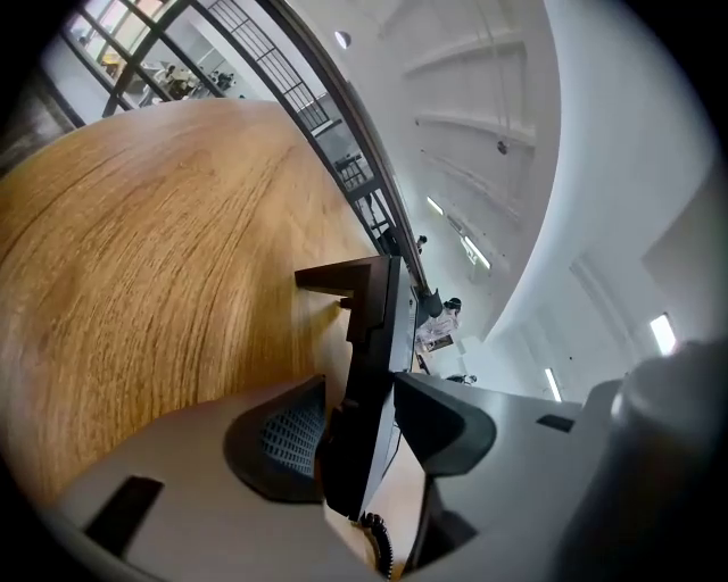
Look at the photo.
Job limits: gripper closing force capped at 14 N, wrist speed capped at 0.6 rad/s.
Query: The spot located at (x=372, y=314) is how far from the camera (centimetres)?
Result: 11.4 cm
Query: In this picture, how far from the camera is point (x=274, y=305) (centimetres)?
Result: 12.5 cm
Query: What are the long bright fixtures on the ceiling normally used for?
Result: They light up the room.
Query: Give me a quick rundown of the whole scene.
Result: A gripper with dark fingertips is over a wood-grain surface, with a dark angular object between its fingers. Behind it is a big white indoor space with ceiling lights and dark-framed glass panels. At least one person is visible in the background.
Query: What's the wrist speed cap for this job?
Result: The wrist speed is capped at 0.6 rad/s.
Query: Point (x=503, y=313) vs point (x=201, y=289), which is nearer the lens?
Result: Point (x=201, y=289)
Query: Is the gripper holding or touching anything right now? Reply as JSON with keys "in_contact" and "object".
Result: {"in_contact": true, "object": "dark angular object with a flat side"}
